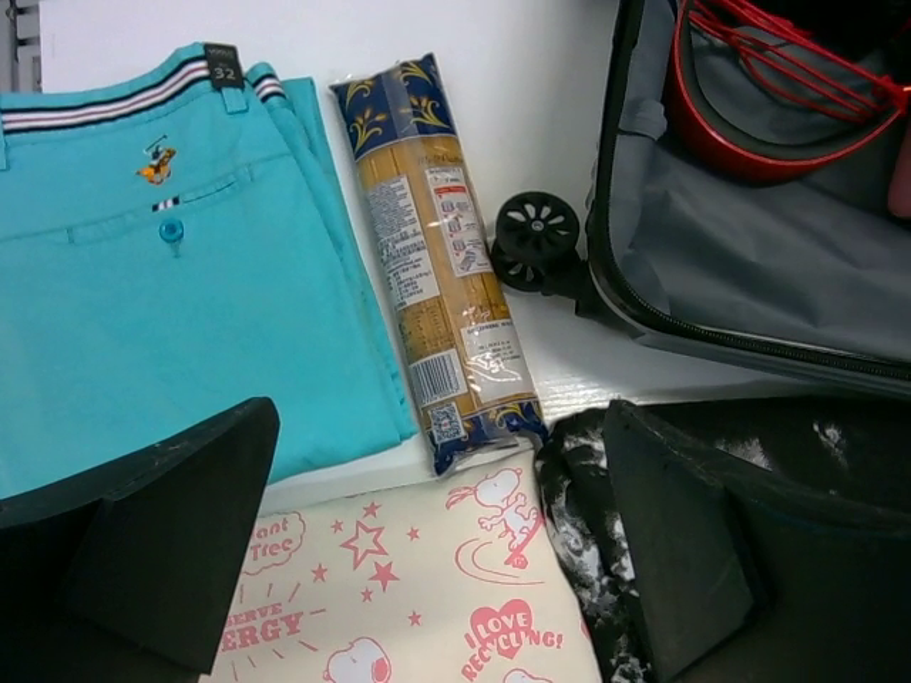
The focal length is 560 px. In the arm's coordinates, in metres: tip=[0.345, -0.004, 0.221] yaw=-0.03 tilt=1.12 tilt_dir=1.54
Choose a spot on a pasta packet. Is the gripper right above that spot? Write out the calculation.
Pasta packet: pixel (434, 272)
Going straight down, the gripper lands at: (449, 449)
Offset right in the image ≈ -0.009 m
Offset up in the image ≈ 0.111 m
Image right, in the arm's axes = (cos(yaw), sin(yaw)) = (cos(-0.03), sin(-0.03)) = (1.000, -0.030)
Image up, in the arm's axes = (-sin(yaw), cos(yaw)) = (0.030, 1.000)
Move = offset right × image right + offset up × image up = -0.009 × (1.000, -0.030) + 0.111 × (0.030, 1.000) = (-0.006, 0.111) m
Target = tip + move = (0.345, -0.004) + (-0.006, 0.111) = (0.339, 0.107) m
Distance to move = √((-0.006)² + 0.111²) = 0.111 m
Lined up (within 0.02 m)? 0.111 ≥ 0.02, so no
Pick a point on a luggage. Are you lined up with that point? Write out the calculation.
Luggage: pixel (769, 272)
Going straight down, the gripper lands at: (449, 449)
Offset right in the image ≈ 0.205 m
Offset up in the image ≈ 0.109 m
Image right, in the arm's axes = (cos(yaw), sin(yaw)) = (cos(-0.03), sin(-0.03)) = (1.000, -0.030)
Image up, in the arm's axes = (-sin(yaw), cos(yaw)) = (0.030, 1.000)
Move = offset right × image right + offset up × image up = 0.205 × (1.000, -0.030) + 0.109 × (0.030, 1.000) = (0.208, 0.103) m
Target = tip + move = (0.345, -0.004) + (0.208, 0.103) = (0.553, 0.099) m
Distance to move = √(0.208² + 0.103²) = 0.232 m
Lined up (within 0.02 m)? 0.232 ≥ 0.02, so no
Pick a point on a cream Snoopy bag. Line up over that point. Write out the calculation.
Cream Snoopy bag: pixel (414, 599)
Going straight down, the gripper lands at: (449, 449)
Offset right in the image ≈ -0.019 m
Offset up in the image ≈ -0.083 m
Image right, in the arm's axes = (cos(yaw), sin(yaw)) = (cos(-0.03), sin(-0.03)) = (1.000, -0.030)
Image up, in the arm's axes = (-sin(yaw), cos(yaw)) = (0.030, 1.000)
Move = offset right × image right + offset up × image up = -0.019 × (1.000, -0.030) + (-0.083) × (0.030, 1.000) = (-0.021, -0.082) m
Target = tip + move = (0.345, -0.004) + (-0.021, -0.082) = (0.324, -0.086) m
Distance to move = √((-0.021)² + (-0.082)²) = 0.085 m
Lined up before the move (within 0.02 m)? 0.085 ≥ 0.02, so no
